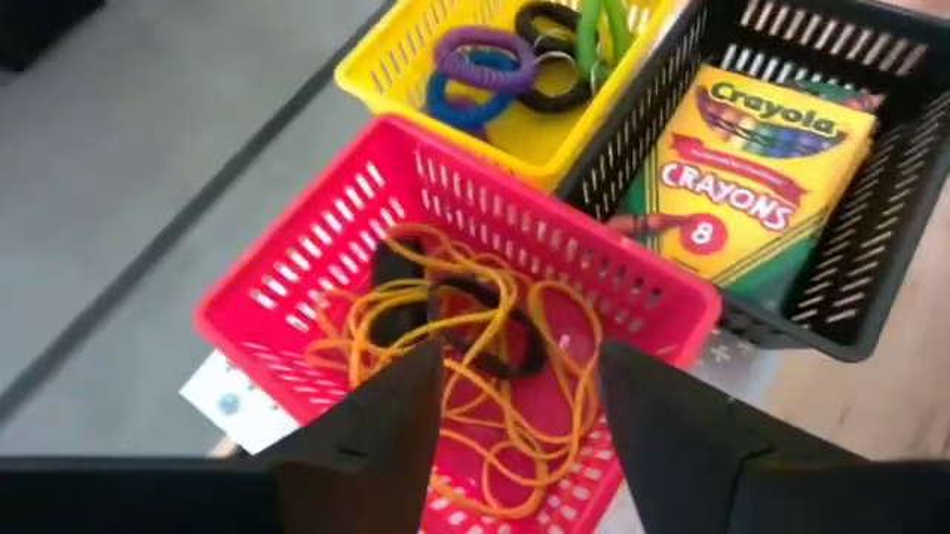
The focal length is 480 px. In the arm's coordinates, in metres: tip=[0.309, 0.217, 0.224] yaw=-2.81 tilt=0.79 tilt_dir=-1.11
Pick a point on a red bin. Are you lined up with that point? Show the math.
Red bin: at (321, 244)
Going straight down, the gripper lands at: (536, 416)
Error right in the image ≈ -0.082 m
Error up in the image ≈ 0.064 m
Image right, in the arm's axes = (cos(yaw), sin(yaw)) = (cos(-2.81), sin(-2.81)) = (-0.946, -0.326)
Image up, in the arm's axes = (-sin(yaw), cos(yaw)) = (0.326, -0.946)
Move = error right · image right + error up · image up = -0.082 · (-0.946, -0.326) + 0.064 · (0.326, -0.946) = (0.098, -0.034) m
Target = tip + move = (0.309, 0.217) + (0.098, -0.034) = (0.407, 0.183) m
Length of the move = √(0.098² + (-0.034)²) = 0.104 m
Lined up (within 0.02 m)? 0.104 ≥ 0.02, so no
